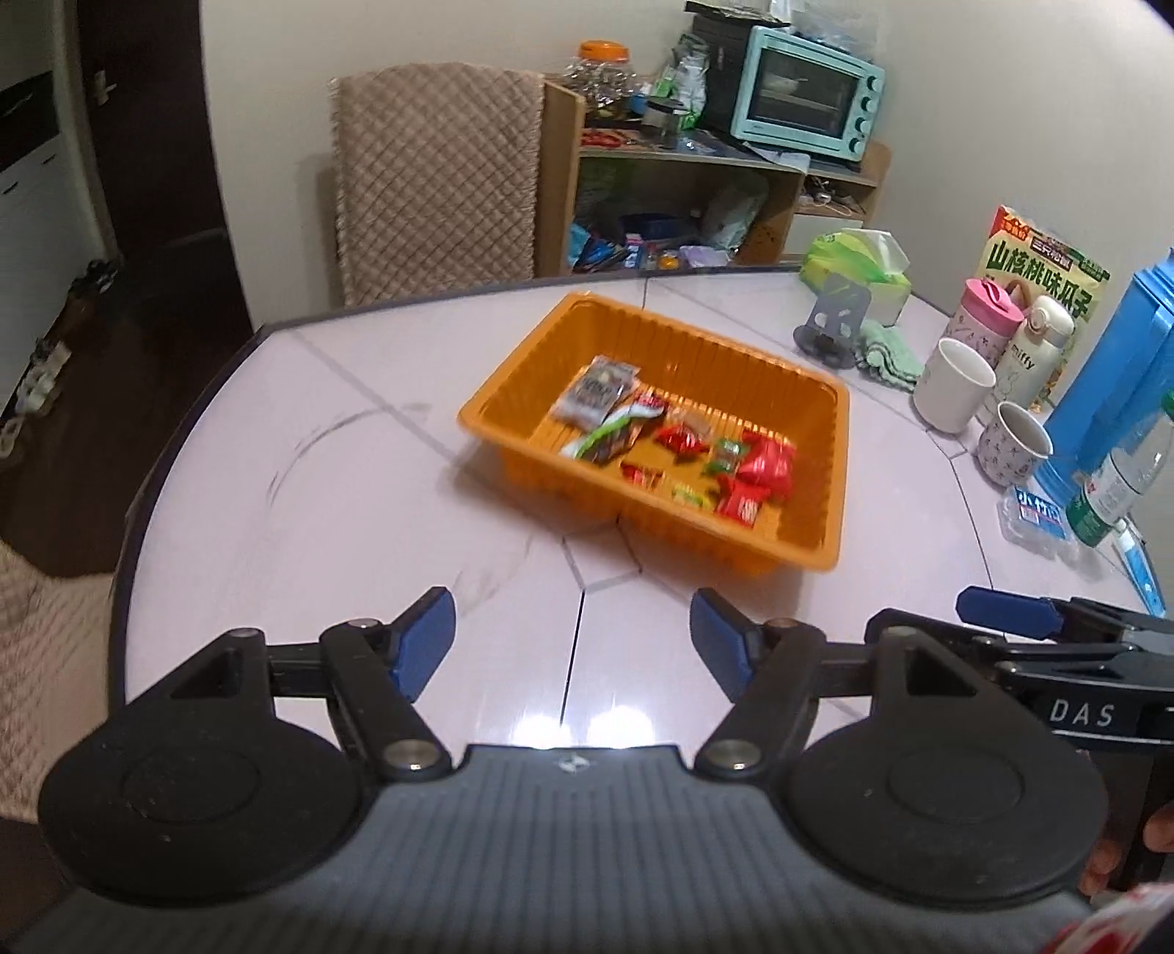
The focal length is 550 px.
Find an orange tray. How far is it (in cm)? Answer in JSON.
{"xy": [739, 385], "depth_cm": 47.9}
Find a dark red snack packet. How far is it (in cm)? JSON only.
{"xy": [743, 501], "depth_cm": 39.2}
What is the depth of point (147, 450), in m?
1.31
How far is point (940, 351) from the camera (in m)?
0.49
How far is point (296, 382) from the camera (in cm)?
47.7
